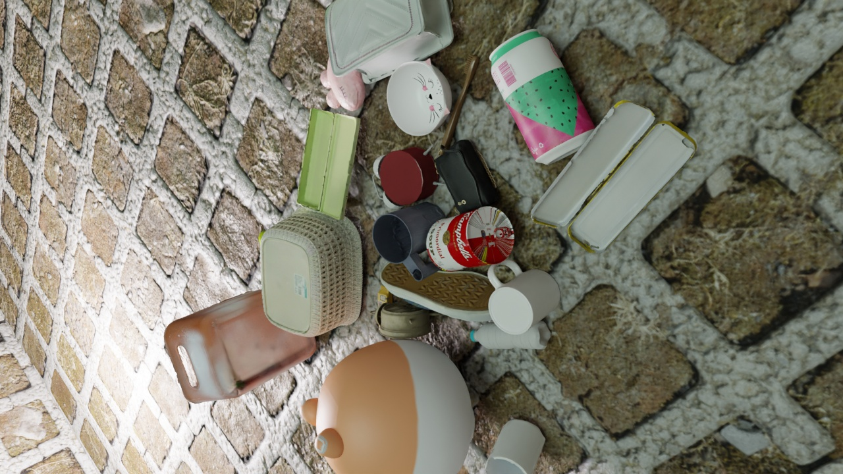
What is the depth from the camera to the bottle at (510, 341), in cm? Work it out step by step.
Edge pixels: (470, 335), (550, 335)
Actual span across the line of sight: about 13.0 cm
Apparent span = 550 - 470 = 80 px
Focal length: about 600 px
Depth = focal length * actual span / apparent span = 600 * 13.0 / 80 = 97.5 cm
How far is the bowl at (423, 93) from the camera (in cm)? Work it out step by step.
Edge pixels: (419, 61), (419, 136)
Actual span across the line of sight: about 11.8 cm
Apparent span = 136 - 61 = 75 px
Depth = focal length * actual span / apparent span = 600 * 11.8 / 75 = 94.4 cm
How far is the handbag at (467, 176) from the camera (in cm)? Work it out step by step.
Edge pixels: (458, 140), (492, 206)
Actual span across the line of sight: about 11.6 cm
Apparent span = sqrt((492 - 458)^2 + (206 - 140)^2) = 74 px
Depth = focal length * actual span / apparent span = 600 * 11.6 / 74 = 94.1 cm
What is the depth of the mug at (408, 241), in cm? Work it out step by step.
Edge pixels: (419, 203), (419, 280)
Actual span across the line of sight: about 12.9 cm
Apparent span = 280 - 203 = 77 px
Depth = focal length * actual span / apparent span = 600 * 12.9 / 77 = 100.5 cm
